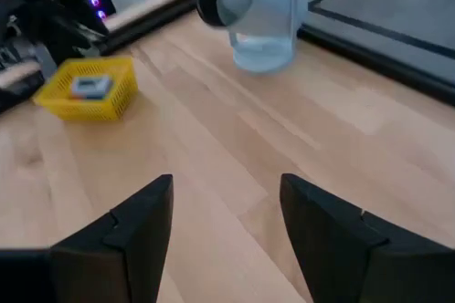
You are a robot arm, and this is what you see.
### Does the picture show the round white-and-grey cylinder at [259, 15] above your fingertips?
Yes.

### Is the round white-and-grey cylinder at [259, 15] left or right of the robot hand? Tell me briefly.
Right, I think.

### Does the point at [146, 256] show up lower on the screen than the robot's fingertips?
Yes.

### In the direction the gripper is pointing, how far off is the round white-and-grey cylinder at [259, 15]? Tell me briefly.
About 33.3 centimetres.

